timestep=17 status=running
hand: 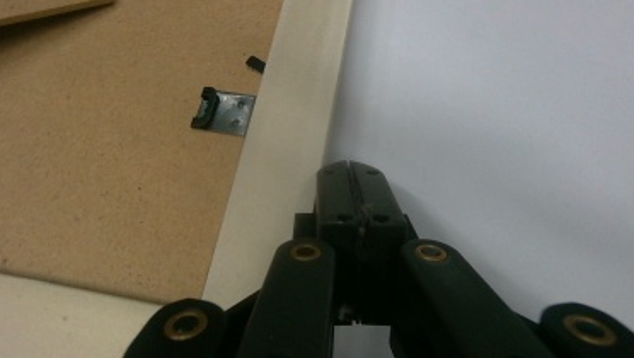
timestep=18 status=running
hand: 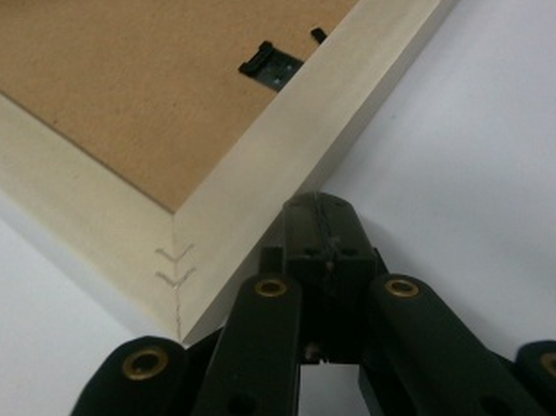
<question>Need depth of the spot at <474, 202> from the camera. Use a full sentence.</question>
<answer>From the lens, the spot at <474, 202> is about 12 centimetres away.</answer>
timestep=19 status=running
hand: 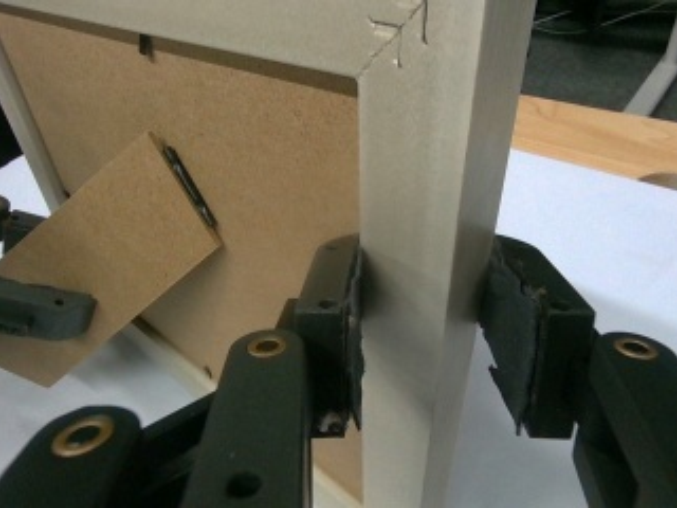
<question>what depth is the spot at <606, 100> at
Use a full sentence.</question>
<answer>The estimated depth of the spot at <606, 100> from the camera is 127 centimetres.</answer>
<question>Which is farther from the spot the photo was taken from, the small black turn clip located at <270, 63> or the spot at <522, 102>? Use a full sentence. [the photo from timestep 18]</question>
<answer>Of the small black turn clip located at <270, 63> and the spot at <522, 102>, the more remote from the camera is the small black turn clip located at <270, 63>.</answer>
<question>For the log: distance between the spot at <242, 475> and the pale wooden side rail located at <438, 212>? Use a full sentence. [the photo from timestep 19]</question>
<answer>The distance of the spot at <242, 475> from the pale wooden side rail located at <438, 212> is about 5 centimetres.</answer>
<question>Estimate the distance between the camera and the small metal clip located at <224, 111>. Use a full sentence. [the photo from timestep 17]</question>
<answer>The small metal clip located at <224, 111> is at a depth of 15 centimetres.</answer>
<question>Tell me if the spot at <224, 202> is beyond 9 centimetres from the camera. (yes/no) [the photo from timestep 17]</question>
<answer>yes</answer>
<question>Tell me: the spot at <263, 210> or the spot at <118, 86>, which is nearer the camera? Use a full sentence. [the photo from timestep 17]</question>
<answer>Between the spot at <118, 86> and the spot at <263, 210>, the nearer to the camera turns out to be the spot at <263, 210>.</answer>
